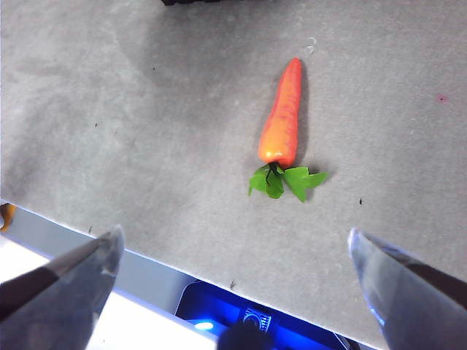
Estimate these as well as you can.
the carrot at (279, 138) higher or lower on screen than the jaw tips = higher
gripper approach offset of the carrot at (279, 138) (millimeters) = 222
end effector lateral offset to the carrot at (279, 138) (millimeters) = right: 44
